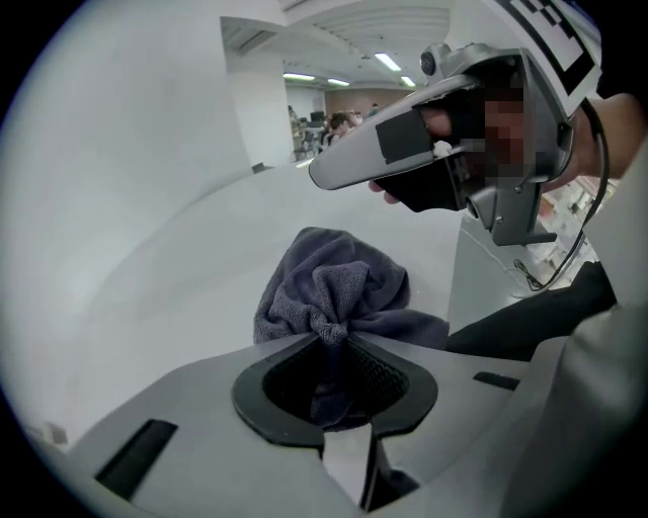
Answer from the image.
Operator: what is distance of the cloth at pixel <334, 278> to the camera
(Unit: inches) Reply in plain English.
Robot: The range from the camera to the cloth at pixel <334, 278> is 4.6 in.
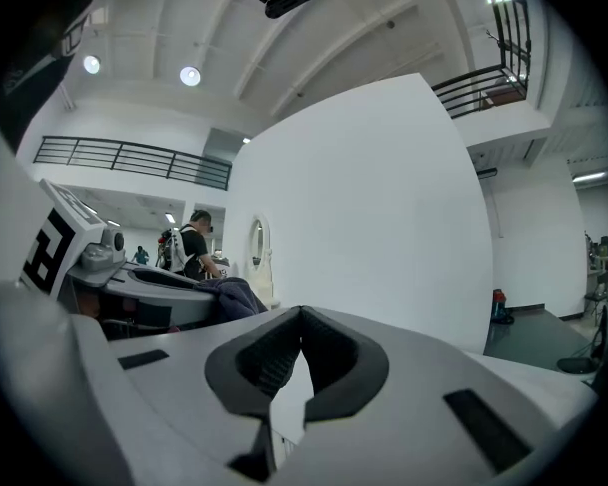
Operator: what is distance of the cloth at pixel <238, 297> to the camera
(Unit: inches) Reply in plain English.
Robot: The range from the camera to the cloth at pixel <238, 297> is 5.2 in.
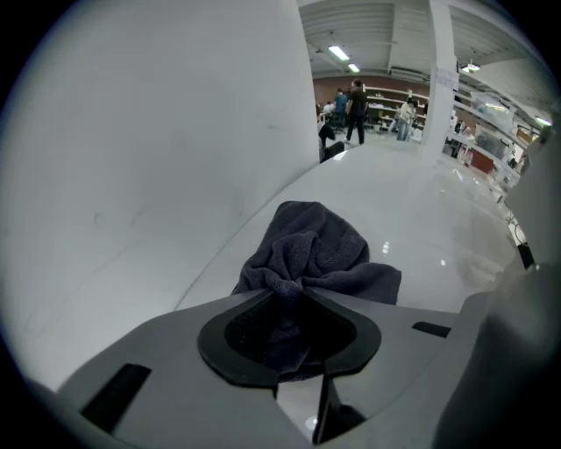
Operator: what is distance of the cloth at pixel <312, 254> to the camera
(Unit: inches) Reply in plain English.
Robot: The range from the camera to the cloth at pixel <312, 254> is 4.5 in.
